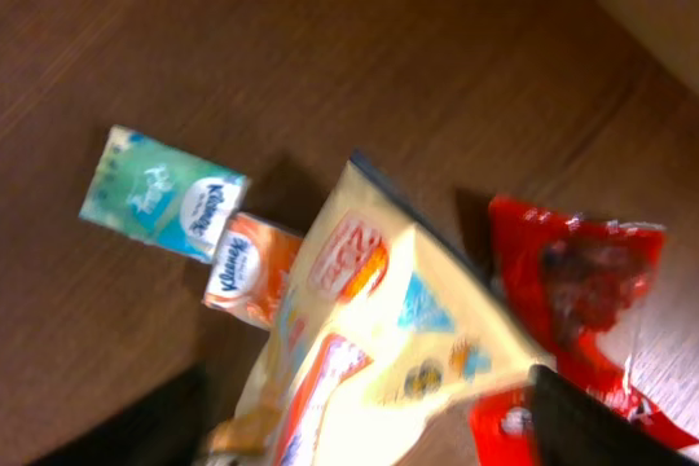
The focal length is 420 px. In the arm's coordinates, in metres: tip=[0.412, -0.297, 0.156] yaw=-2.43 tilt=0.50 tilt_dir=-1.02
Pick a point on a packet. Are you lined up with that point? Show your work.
Packet: at (162, 194)
Spot straight below the gripper: (345, 306)
Gap right in the image ≈ -0.098 m
Gap up in the image ≈ 0.062 m
Image right, in the arm's axes = (cos(yaw), sin(yaw)) = (cos(-2.43), sin(-2.43)) = (-0.757, -0.653)
Image up, in the arm's axes = (-sin(yaw), cos(yaw)) = (0.653, -0.757)
Move = gap right × image right + gap up × image up = -0.098 × (-0.757, -0.653) + 0.062 × (0.653, -0.757) = (0.115, 0.017) m
Goal = tip + move = (0.412, -0.297) + (0.115, 0.017) = (0.527, -0.280) m
Length of the move = √(0.115² + 0.017²) = 0.116 m
Lined up (within 0.02 m)? 0.116 ≥ 0.02, so no
